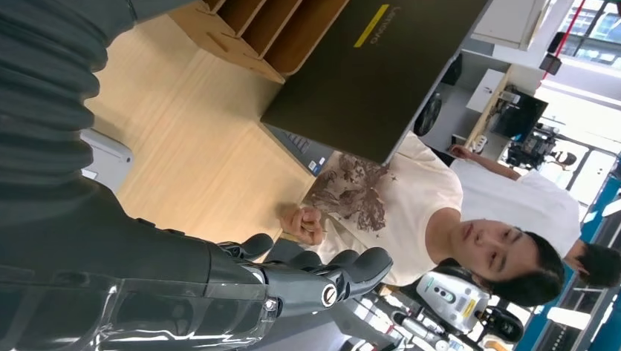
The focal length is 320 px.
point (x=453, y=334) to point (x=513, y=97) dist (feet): 6.5
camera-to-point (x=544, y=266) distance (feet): 2.2
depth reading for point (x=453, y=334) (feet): 6.4
